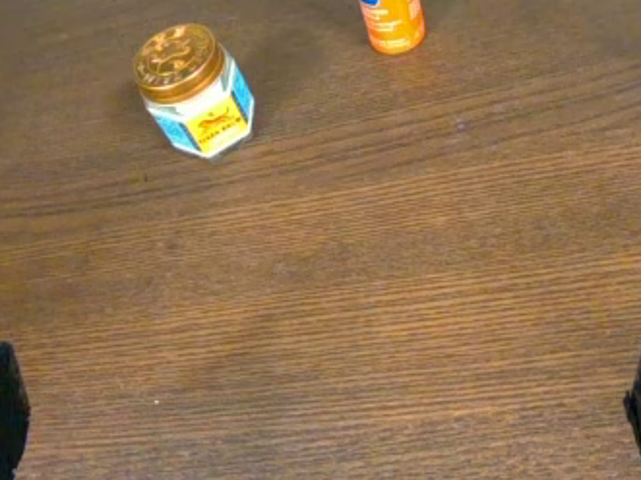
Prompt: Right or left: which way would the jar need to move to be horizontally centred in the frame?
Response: Right.

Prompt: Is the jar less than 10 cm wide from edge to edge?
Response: Yes.

